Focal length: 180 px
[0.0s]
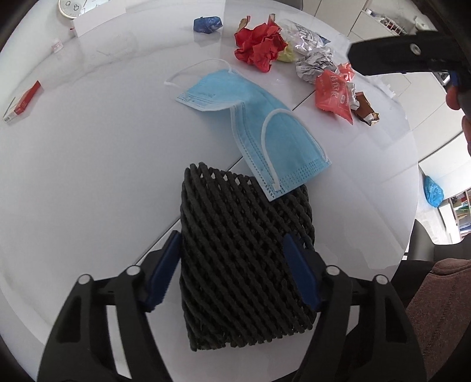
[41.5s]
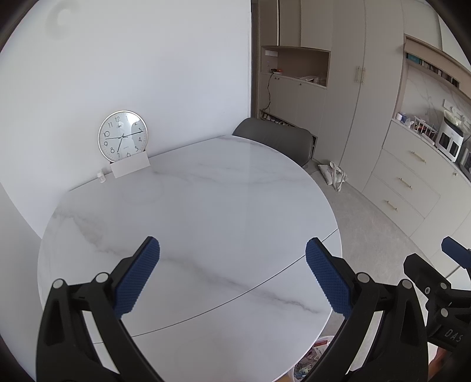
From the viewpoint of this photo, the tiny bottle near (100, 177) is 70.7 centimetres away.
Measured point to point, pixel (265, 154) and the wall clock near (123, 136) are 68.8 centimetres apart.
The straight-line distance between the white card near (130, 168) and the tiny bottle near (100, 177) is 16.7 centimetres.
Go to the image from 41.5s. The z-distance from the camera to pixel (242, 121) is 105.8 centimetres.
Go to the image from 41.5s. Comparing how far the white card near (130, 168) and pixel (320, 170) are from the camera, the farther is pixel (320, 170).
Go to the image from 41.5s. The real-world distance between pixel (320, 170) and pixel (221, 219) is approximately 185.1 centimetres.
